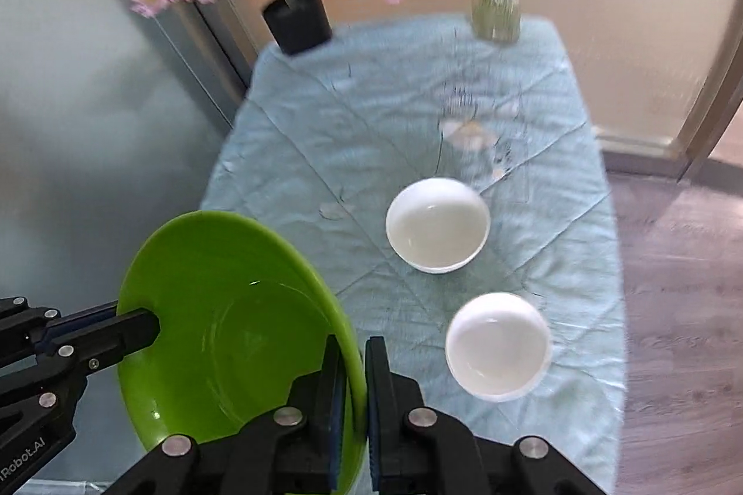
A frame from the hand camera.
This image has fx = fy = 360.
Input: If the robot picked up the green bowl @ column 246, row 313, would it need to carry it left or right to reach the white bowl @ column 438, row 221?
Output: right
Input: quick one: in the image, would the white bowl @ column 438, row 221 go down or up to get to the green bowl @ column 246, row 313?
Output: down
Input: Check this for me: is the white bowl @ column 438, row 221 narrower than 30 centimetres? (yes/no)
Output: yes
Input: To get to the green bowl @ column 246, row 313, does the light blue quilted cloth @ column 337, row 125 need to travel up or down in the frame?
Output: down
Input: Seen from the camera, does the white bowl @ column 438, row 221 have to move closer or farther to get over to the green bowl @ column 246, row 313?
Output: closer
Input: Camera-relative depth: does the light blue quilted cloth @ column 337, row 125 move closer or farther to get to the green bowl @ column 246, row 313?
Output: closer
